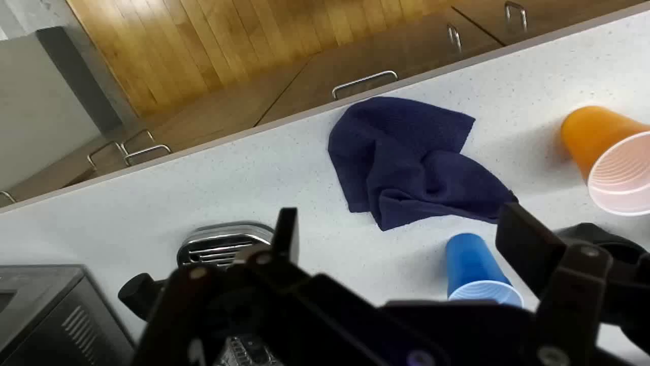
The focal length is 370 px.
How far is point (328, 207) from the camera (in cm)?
56.9
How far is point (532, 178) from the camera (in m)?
0.49
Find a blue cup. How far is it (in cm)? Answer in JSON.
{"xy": [479, 282], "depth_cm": 44.5}
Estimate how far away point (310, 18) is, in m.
1.11
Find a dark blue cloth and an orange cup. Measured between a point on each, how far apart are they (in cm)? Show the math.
Dark blue cloth: at (409, 181), depth ≈ 47.8 cm
Orange cup: at (606, 139), depth ≈ 36.8 cm
Gap across the image ≈ 17.5 cm
Depth gap = 47.8 − 36.8 = 11.0 cm
Distance = √(gap across the image² + depth gap²) = √(17.5² + 11.0²) = 20.7 cm
